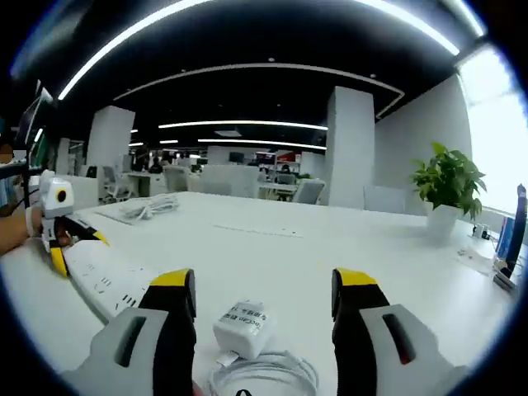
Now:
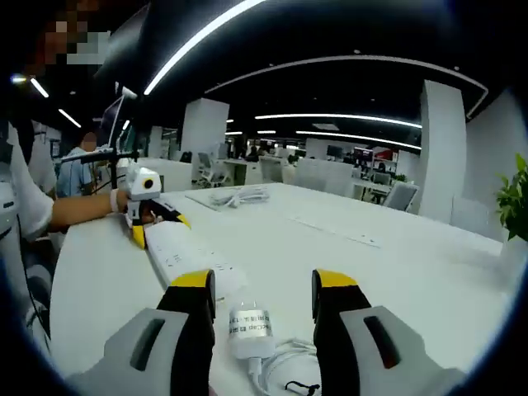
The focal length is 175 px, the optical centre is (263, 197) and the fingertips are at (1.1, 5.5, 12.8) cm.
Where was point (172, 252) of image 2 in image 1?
[99, 275]
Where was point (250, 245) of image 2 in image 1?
[174, 255]
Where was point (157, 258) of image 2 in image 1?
[84, 285]
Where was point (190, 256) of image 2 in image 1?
[118, 276]
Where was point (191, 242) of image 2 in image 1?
[114, 260]
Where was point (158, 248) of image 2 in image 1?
[83, 273]
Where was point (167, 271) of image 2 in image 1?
[99, 299]
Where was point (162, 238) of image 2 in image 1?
[84, 259]
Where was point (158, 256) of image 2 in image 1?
[85, 283]
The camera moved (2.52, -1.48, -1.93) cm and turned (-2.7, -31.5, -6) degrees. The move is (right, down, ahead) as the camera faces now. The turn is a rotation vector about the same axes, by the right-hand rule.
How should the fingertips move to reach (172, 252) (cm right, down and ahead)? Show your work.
Same point in image 1: (99, 275)
Lens distortion: too large to triangulate
Estimated depth ≈ 22.1 cm
Right of the camera ≈ -13.2 cm
Down from the camera ≈ 8.0 cm
From the fingertips = (right, down, depth) - fingertips = (-13.2, 8.0, 22.1) - (1.1, 5.5, 12.8) = (-14.3, 2.5, 9.3) cm
Between the fingers? no
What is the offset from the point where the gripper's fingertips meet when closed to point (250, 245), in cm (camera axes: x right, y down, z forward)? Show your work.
Same point in image 1: (174, 255)
Lens distortion: too large to triangulate
Estimated depth ≈ 33.5 cm
Right of the camera ≈ -2.6 cm
Down from the camera ≈ 9.5 cm
From the fingertips = (right, down, depth) - fingertips = (-2.6, 9.5, 33.5) - (1.1, 5.5, 12.8) = (-3.7, 4.0, 20.7) cm
Between the fingers? no
